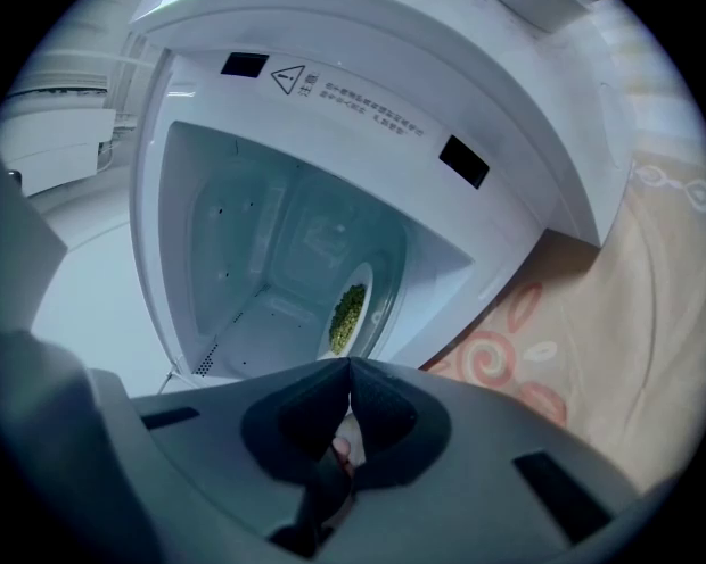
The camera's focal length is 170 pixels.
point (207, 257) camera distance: 6in
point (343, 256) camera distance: 12in
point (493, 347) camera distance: 3in
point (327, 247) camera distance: 12in
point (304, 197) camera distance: 10in
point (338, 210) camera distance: 11in
